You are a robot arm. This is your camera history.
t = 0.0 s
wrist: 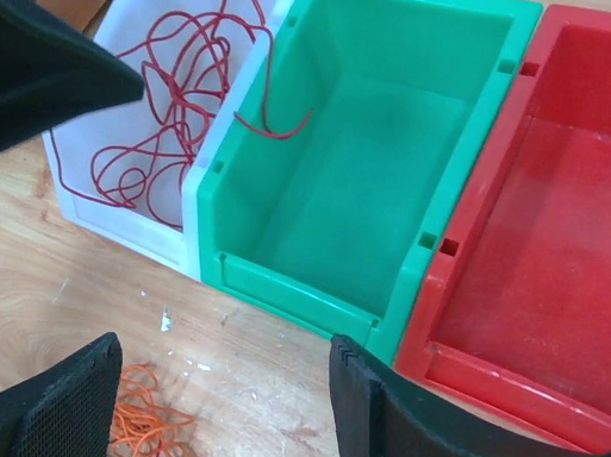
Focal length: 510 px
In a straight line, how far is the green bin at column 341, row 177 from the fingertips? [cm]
21
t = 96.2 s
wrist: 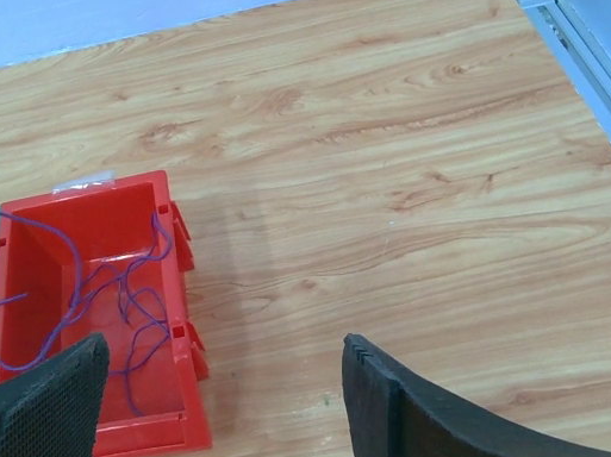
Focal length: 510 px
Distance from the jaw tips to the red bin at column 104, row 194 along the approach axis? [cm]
19
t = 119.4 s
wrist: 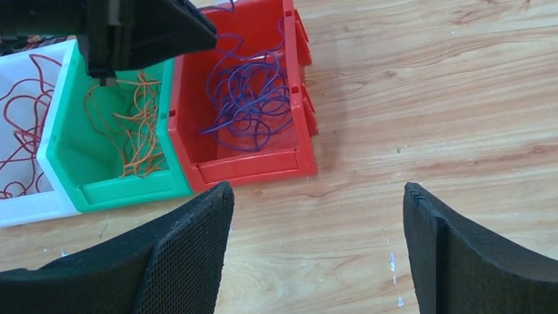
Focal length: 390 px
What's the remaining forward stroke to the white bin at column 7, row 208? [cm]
12
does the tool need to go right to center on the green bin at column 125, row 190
no
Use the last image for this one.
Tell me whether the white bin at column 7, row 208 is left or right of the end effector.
left
